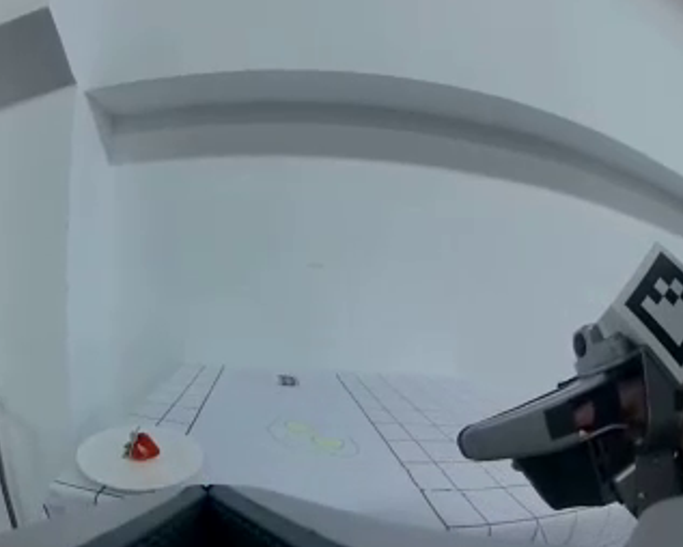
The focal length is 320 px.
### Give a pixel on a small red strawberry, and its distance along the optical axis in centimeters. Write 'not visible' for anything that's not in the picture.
(143, 444), 29 cm

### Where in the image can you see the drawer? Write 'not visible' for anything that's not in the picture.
not visible

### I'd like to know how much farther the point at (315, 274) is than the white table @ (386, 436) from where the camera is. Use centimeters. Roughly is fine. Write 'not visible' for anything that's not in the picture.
Measured from the camera, the point at (315, 274) sits behind the white table @ (386, 436) by 37 cm.

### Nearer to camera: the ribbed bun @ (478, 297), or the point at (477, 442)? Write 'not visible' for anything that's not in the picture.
not visible

